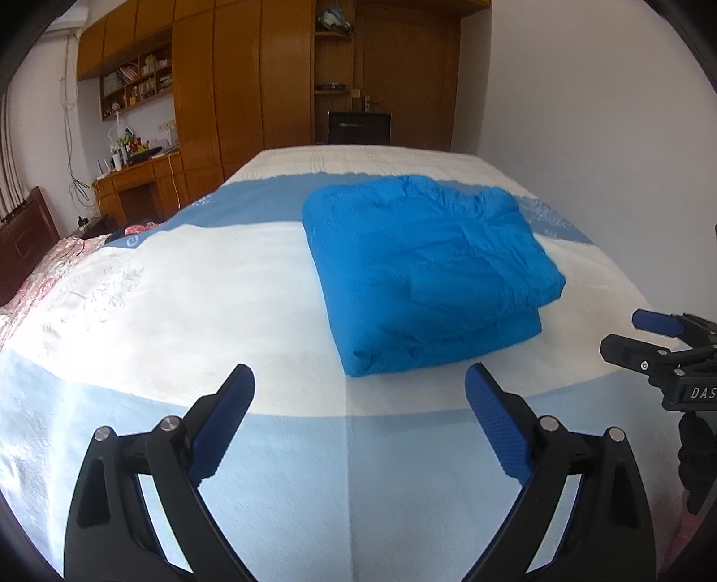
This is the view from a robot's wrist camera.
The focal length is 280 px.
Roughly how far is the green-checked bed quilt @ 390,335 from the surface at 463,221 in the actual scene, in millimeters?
can't see any green-checked bed quilt
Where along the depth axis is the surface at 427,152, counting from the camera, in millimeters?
1008 millimetres
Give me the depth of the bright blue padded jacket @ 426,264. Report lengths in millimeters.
206 millimetres
